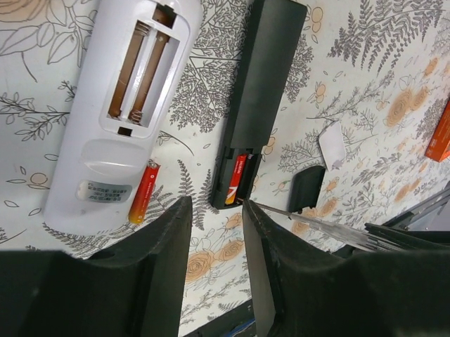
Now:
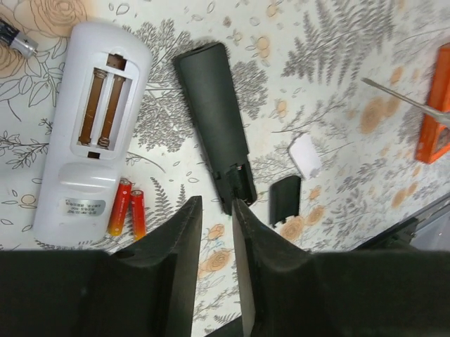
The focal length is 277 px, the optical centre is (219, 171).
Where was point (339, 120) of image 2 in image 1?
[370, 110]
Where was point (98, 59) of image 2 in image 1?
[143, 9]
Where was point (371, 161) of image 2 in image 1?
[388, 155]
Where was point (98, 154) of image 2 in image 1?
[129, 131]
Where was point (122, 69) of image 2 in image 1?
[170, 26]
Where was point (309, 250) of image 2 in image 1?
[316, 242]
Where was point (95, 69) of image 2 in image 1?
[138, 22]
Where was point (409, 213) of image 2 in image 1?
[407, 208]
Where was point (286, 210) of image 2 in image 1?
[304, 200]
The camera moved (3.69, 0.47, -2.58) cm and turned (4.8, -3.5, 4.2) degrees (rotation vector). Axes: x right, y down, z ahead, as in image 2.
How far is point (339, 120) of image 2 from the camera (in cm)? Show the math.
Match in image 1: (370, 110)
Lens distortion: small
Without the rotation = (370, 110) rotated by (-4.8, 3.5, -4.2) degrees = (386, 121)
Shift in x = 386 - 339 = 47 px
Pixels from centre = 386 - 219 = 167 px
Depth = (focal length * move right - pixels from centre * move ahead) / shift = (277 * 3.69 - 167 * (-2.58)) / 47 = (1022.13 - (-430.86)) / 47 = 1452.99 / 47 = 30.9 cm
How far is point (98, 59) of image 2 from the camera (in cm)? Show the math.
Match in image 1: (143, 9)
Lens distortion: small
Without the rotation = (143, 9) rotated by (-4.8, 3.5, -4.2) degrees = (154, 46)
Shift in x = 154 - 98 = 56 px
Pixels from centre = 154 - 219 = -65 px
Depth = (focal length * move right - pixels from centre * move ahead) / shift = (277 * 3.69 - (-65) * (-2.58)) / 56 = (1022.13 - 167.7) / 56 = 854.43 / 56 = 15.3 cm
